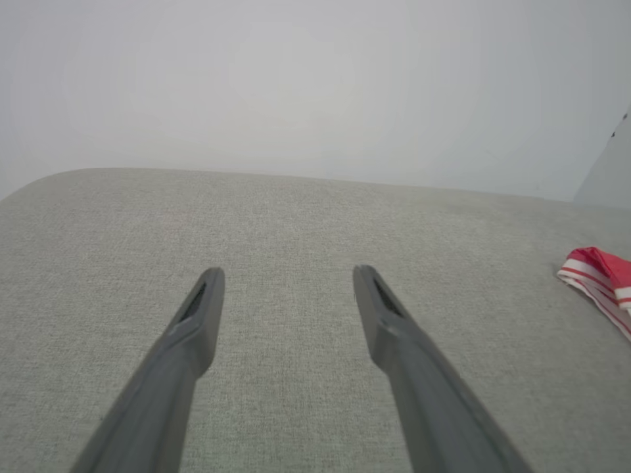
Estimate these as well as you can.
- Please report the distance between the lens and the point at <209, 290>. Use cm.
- Roughly 9.0 centimetres.
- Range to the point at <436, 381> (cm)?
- Approximately 6.7 centimetres.
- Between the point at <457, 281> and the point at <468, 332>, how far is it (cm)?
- Roughly 5.7 centimetres in a straight line.
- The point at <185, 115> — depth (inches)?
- Roughly 22.4 inches from the viewpoint.
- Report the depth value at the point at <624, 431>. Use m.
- The camera is 0.213 metres from the point at <624, 431>.
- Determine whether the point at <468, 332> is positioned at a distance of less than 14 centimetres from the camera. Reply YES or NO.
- NO.
